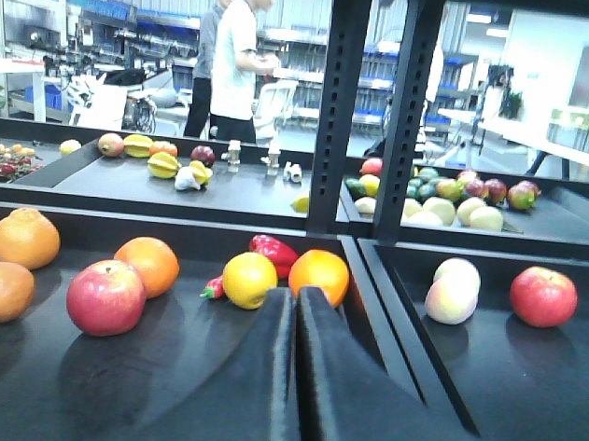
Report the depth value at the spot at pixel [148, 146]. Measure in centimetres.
149.8
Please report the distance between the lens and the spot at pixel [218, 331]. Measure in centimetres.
64.5
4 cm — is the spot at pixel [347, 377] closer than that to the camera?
no
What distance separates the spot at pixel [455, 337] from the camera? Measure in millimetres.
696
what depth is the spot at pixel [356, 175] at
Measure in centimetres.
156.5
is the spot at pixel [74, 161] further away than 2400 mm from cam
no
